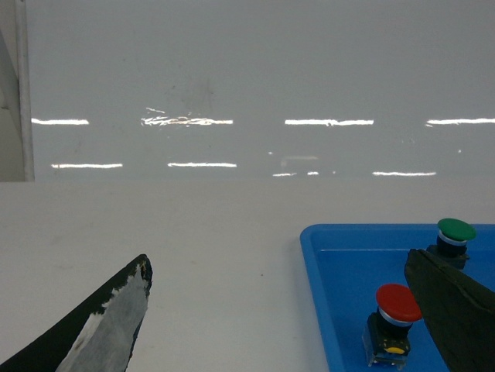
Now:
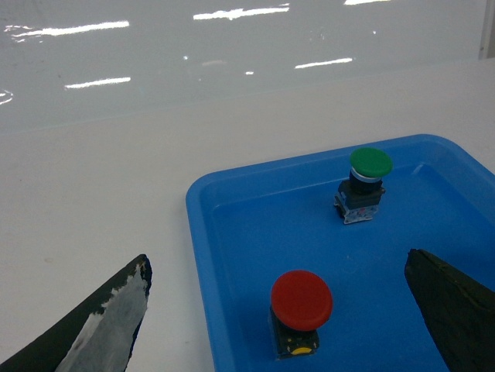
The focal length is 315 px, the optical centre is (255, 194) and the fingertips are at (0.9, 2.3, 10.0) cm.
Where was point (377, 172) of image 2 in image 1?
[462, 236]
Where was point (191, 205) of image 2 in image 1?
[305, 242]
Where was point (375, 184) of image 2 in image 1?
[460, 247]
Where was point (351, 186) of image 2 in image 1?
[438, 249]
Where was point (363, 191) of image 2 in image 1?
[448, 254]
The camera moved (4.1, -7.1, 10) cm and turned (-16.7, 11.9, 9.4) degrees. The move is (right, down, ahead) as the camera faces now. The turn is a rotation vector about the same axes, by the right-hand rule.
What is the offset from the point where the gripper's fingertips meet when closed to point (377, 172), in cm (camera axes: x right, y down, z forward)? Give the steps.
Match in image 1: (462, 236)
Lens distortion: small
Corrected for the turn = (462, 236) rotated by (16.7, -11.9, -9.4) degrees = (378, 117)
Disparity in y = 117 - 172 = -55 px
Pixels from centre = 117 - 194 = -77 px
Depth = (focal length * move down - pixels from centre * move ahead) / disparity = (315 * (-7.1) - (-77) * 10) / (-55) = (-2236.5 - (-770)) / (-55) = -1466.5 / (-55) = 26.7 cm
Right of the camera = (x - centre x) * depth / focal length = (377 - 255) * 26.7 / 315 = 10.3 cm
Down from the camera = (y - centre y) * depth / focal length = (172 - 194) * 26.7 / 315 = -1.9 cm
From the fingertips = (right, down, depth) - fingertips = (10.3, -1.9, 26.7) - (0.9, 2.3, 10.0) = (9.4, -4.2, 16.7) cm
Between the fingers? no
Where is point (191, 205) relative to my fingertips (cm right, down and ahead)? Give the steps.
Match in image 1: (305, 242)
Lens distortion: small
Corrected for the turn = (305, 242) rotated by (16.7, -11.9, -9.4) degrees = (239, 146)
Disparity in y = 146 - 205 = -59 px
Pixels from centre = 146 - 194 = -48 px
Depth = (focal length * move down - pixels from centre * move ahead) / disparity = (315 * (-7.1) - (-48) * 10) / (-59) = (-2236.5 - (-480)) / (-59) = -1756.5 / (-59) = 29.8 cm
Right of the camera = (x - centre x) * depth / focal length = (191 - 255) * 29.8 / 315 = -6.1 cm
Down from the camera = (y - centre y) * depth / focal length = (205 - 194) * 29.8 / 315 = 1.0 cm
From the fingertips = (right, down, depth) - fingertips = (-6.1, 1.0, 29.8) - (0.9, 2.3, 10.0) = (-7.0, -1.3, 19.8) cm
Between the fingers? no
